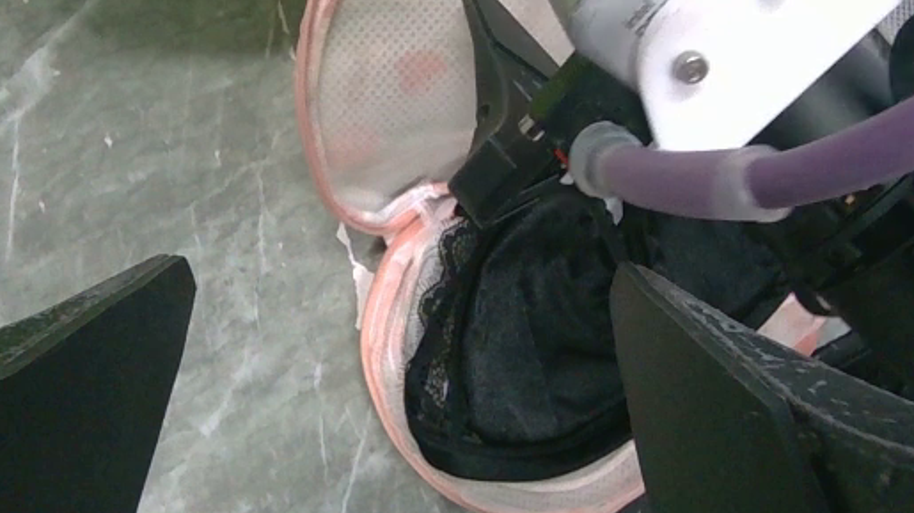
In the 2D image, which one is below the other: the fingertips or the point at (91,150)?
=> the fingertips
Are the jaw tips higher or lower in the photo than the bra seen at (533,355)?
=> higher
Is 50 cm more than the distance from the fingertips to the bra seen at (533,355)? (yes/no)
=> yes
